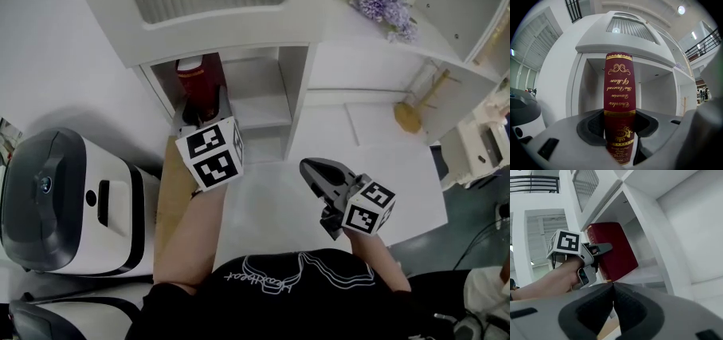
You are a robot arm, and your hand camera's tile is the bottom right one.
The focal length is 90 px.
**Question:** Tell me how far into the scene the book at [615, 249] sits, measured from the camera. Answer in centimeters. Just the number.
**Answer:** 33.2

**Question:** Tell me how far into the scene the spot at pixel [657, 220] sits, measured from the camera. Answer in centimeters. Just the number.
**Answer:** 22.4

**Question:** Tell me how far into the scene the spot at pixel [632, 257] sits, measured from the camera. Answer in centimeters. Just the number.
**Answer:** 37.3

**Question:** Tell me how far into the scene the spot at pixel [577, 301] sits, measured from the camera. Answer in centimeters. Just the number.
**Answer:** 6.9

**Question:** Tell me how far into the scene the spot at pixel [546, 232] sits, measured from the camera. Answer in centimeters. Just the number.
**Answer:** 203.4

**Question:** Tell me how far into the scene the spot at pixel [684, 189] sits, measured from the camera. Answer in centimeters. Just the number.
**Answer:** 23.8

